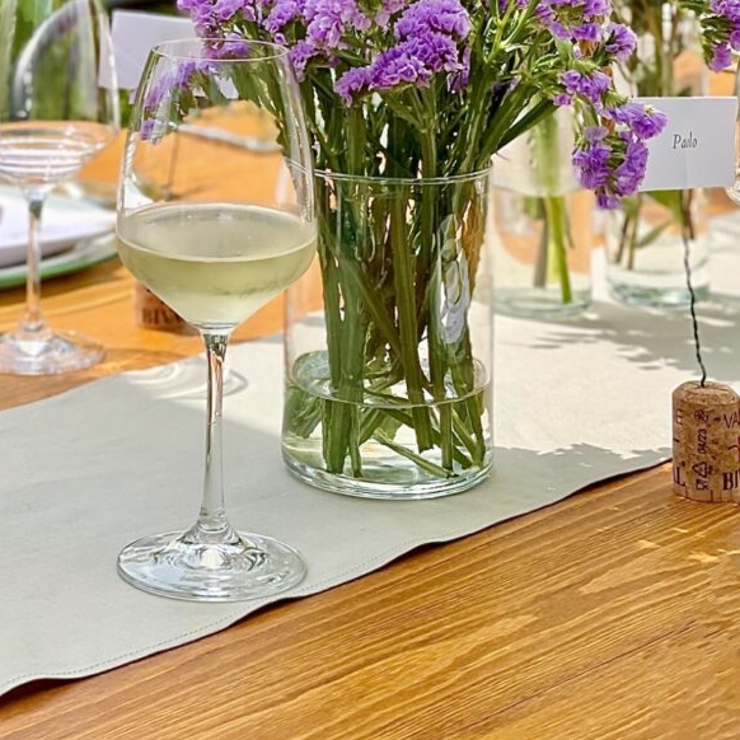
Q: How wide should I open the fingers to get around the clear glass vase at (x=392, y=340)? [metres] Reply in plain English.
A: The clear glass vase at (x=392, y=340) is roughly 0.087 metres across.
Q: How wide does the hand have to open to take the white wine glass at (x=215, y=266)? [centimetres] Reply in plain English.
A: Edge to edge, the white wine glass at (x=215, y=266) spans 7.0 centimetres.
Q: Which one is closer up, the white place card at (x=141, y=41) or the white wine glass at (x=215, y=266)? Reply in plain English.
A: Comparing how far the white place card at (x=141, y=41) and the white wine glass at (x=215, y=266) are from the camera, the nearer is the white wine glass.
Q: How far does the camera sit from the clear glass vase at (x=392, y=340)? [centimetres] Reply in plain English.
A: The clear glass vase at (x=392, y=340) lies at roughly 122.0 centimetres from the camera.
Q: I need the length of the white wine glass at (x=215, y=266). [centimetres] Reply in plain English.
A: The overall length of the white wine glass at (x=215, y=266) works out to 21.7 centimetres.
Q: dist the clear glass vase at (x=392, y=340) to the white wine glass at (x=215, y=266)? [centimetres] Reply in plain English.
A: The distance from the clear glass vase at (x=392, y=340) to the white wine glass at (x=215, y=266) is 15.5 centimetres.
